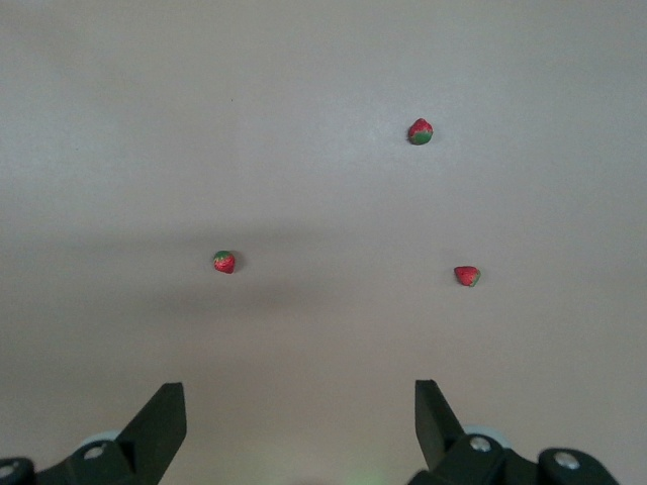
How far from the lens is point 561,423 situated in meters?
0.675

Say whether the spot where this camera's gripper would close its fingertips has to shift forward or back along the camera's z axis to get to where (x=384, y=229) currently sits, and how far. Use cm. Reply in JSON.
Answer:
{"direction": "forward", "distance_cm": 44.5}

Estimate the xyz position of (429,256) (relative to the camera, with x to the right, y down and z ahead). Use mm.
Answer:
(163, 19, 617)

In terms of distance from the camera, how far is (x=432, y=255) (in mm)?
617

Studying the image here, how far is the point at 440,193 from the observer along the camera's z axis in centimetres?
59.8

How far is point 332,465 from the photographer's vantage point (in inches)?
27.28

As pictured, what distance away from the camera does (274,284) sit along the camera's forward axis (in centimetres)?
62.7

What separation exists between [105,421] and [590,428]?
848mm

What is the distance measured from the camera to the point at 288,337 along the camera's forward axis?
64.4 cm

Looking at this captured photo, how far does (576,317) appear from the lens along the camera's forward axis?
63.7 cm

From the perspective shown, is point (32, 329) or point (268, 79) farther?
point (32, 329)

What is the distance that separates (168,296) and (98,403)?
23.8 centimetres

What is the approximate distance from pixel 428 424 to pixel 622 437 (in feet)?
2.571

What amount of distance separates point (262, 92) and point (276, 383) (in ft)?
1.533

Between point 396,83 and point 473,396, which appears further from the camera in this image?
point 473,396

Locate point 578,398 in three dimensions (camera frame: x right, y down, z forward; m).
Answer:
(0.434, 0.266, 0.666)

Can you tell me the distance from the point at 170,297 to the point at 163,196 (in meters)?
0.163

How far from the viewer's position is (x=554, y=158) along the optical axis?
58.8 centimetres

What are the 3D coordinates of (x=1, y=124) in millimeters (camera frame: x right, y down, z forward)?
(-483, -178, 577)

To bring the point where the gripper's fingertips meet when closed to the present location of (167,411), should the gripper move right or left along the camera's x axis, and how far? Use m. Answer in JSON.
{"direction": "left", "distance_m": 0.044}

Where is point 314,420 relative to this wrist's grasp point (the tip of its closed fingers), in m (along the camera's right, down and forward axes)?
(-0.009, 0.247, 0.512)

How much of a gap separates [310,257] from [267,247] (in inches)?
2.76

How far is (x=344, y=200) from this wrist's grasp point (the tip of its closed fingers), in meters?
0.456

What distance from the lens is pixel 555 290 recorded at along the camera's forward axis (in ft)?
2.060

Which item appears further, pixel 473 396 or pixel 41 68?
pixel 473 396
